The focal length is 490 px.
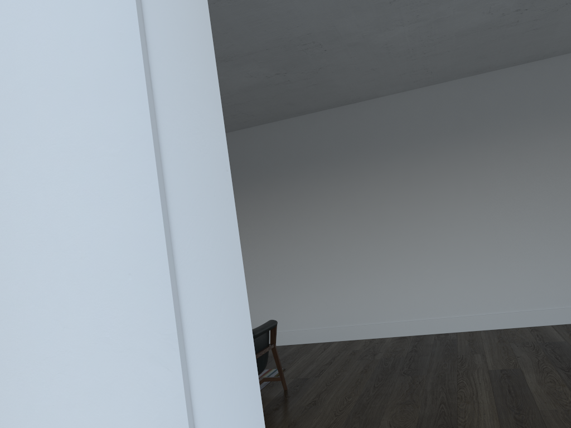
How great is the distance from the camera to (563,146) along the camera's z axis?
5988 millimetres

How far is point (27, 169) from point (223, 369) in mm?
975

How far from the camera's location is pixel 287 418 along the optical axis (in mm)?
4032

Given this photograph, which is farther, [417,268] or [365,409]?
[417,268]

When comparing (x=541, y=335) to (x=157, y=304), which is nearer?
(x=157, y=304)

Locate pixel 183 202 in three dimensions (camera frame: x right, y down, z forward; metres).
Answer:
(-0.23, -0.03, 1.11)

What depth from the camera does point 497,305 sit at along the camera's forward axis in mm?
6193

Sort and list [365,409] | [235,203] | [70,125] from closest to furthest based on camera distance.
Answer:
[70,125]
[365,409]
[235,203]

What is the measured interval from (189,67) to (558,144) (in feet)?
19.6

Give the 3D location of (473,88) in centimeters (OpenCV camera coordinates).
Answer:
(241, -161, 634)

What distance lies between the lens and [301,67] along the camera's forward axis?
5.20 metres

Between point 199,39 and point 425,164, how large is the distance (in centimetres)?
560

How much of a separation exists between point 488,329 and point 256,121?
4146 mm

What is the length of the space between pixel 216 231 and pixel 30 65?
3.05ft

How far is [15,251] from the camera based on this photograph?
5.32ft

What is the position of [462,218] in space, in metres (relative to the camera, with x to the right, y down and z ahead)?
(2.27, 0.05, 6.35)

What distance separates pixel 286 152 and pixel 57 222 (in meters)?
5.71

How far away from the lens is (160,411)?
1.43 metres

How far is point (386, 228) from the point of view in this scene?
667 centimetres

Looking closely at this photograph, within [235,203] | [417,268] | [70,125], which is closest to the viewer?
[70,125]

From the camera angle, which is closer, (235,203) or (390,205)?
(390,205)

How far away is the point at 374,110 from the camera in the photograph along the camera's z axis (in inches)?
266

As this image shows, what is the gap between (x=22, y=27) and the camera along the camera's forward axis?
5.36ft
